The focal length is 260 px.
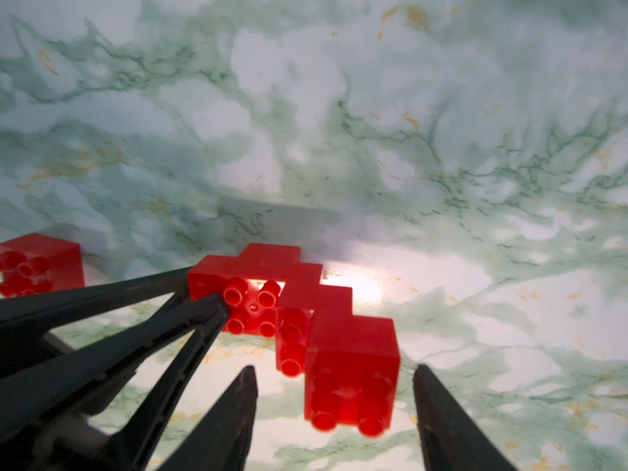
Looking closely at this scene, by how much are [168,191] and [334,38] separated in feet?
0.391

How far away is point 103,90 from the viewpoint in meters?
0.144

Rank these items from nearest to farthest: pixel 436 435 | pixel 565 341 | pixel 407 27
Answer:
pixel 436 435 → pixel 407 27 → pixel 565 341

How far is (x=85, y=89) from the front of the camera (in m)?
0.145

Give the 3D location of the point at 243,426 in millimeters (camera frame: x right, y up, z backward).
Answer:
(-22, -55, -84)

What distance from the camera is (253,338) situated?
184mm

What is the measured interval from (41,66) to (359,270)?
19.8cm

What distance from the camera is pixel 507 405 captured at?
0.180 meters

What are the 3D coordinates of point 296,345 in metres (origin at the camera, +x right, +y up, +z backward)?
(-0.007, -0.043, -0.113)

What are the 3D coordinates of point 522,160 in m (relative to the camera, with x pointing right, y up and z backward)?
(0.109, 0.037, -0.131)

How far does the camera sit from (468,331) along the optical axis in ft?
0.542

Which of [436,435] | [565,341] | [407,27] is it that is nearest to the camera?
[436,435]

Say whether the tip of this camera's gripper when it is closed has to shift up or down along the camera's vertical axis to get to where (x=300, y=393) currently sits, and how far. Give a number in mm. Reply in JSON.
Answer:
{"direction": "down", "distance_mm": 59}

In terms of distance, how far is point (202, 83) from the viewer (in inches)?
5.40

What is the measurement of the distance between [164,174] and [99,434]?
0.373ft

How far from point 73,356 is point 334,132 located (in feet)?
0.439

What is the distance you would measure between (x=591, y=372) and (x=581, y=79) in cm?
17.2

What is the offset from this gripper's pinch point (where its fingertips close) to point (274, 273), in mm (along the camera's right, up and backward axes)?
(-25, 32, -37)

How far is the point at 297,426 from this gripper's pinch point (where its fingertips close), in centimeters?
14.3

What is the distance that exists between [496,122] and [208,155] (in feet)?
0.499

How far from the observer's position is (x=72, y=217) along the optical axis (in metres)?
0.170

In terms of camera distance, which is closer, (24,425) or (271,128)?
(24,425)

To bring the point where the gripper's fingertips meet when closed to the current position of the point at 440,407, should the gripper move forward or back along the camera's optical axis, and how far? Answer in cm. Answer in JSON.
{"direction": "back", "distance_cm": 2.4}

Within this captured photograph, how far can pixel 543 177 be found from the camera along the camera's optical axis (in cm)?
13.2

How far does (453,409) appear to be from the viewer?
7.1 cm

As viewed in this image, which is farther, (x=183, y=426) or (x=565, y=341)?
(x=183, y=426)

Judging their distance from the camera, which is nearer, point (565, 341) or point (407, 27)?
point (407, 27)
